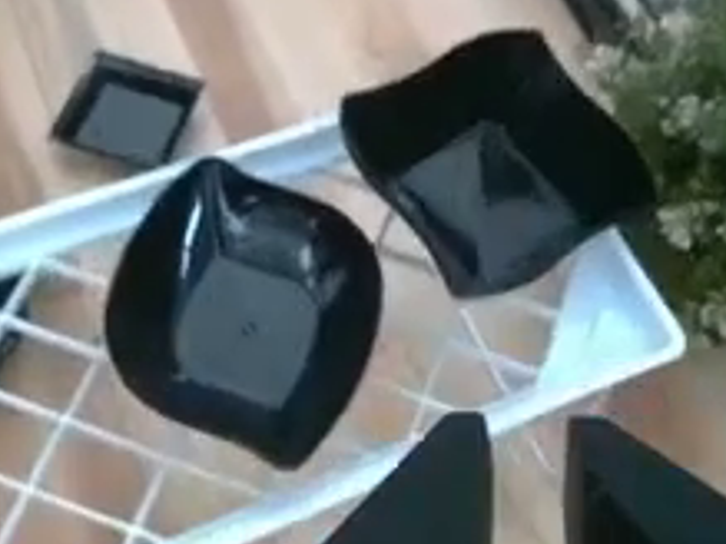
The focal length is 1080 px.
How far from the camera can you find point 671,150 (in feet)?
1.375

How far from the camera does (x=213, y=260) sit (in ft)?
1.166

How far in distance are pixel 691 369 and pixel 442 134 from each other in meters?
0.230

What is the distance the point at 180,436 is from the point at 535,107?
23.0 centimetres

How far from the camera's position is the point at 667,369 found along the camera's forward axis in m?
0.546

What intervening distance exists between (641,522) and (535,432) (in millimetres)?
453

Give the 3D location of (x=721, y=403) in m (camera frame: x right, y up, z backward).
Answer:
(0.184, -0.067, -0.540)

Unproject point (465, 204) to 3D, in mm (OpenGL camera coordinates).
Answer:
(38, 25, -392)

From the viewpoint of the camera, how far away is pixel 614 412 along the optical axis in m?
0.531

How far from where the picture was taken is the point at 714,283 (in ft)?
1.353

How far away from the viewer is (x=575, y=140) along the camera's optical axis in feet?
1.246

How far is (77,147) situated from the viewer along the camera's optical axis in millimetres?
556

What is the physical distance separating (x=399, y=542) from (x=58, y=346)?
0.463 metres

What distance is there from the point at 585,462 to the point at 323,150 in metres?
0.323

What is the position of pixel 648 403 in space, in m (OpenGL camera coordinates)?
(0.145, -0.066, -0.536)

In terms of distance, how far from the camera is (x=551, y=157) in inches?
15.31

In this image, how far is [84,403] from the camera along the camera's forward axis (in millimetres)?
506
